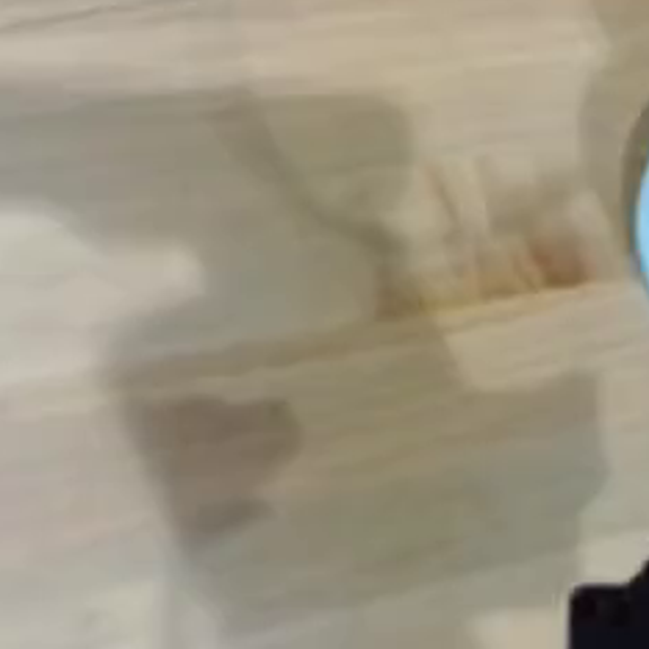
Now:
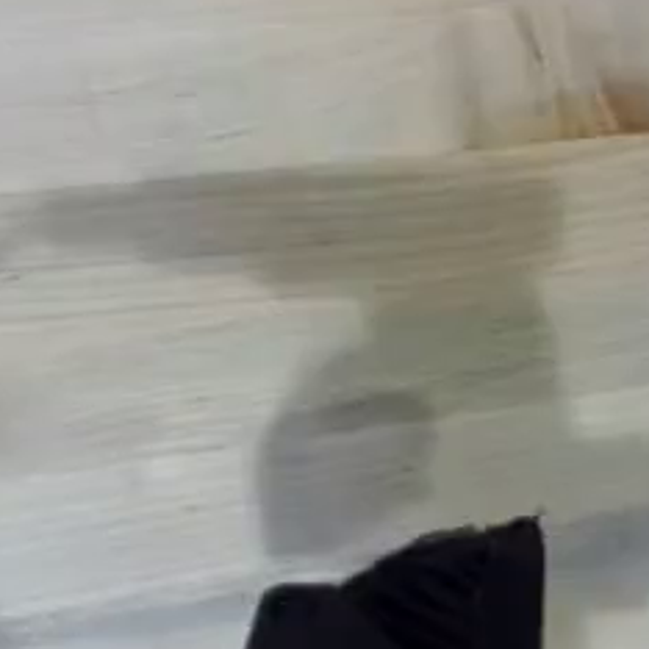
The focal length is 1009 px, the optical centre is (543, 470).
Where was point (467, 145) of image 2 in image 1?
[378, 314]
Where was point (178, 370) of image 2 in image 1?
[65, 588]
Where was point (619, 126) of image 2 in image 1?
[544, 281]
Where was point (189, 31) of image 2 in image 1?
[55, 212]
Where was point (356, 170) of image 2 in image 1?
[258, 351]
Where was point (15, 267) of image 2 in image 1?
out of view
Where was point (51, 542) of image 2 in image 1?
out of view
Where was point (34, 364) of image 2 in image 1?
out of view
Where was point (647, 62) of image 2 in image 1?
[569, 213]
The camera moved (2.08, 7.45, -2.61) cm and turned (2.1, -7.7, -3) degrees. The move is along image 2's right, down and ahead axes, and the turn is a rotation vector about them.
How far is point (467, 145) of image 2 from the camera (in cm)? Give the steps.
Match in image 1: (378, 314)
Lens distortion: small
Corrected for the turn = (378, 314) rotated by (-2.1, 7.7, 3) degrees = (523, 349)
Disparity in y = 349 - 145 = 204 px
Pixels from centre = 349 - 470 = -121 px
Depth = (focal length * move down - pixels from centre * move ahead) / disparity = (1009 * 7.45 - (-121) * (-2.61)) / 204 = (7517.05 - 315.81) / 204 = 7201.24 / 204 = 35.3 cm
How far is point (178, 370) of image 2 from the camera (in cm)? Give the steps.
Match in image 1: (65, 588)
Lens distortion: small
Corrected for the turn = (65, 588) rotated by (-2.1, 7.7, 3) degrees = (214, 598)
Disparity in y = 598 - 370 = 228 px
Pixels from centre = 598 - 470 = 128 px
Depth = (focal length * move down - pixels from centre * move ahead) / disparity = (1009 * 7.45 - 128 * (-2.61)) / 228 = (7517.05 - (-334.08)) / 228 = 7851.13 / 228 = 34.4 cm
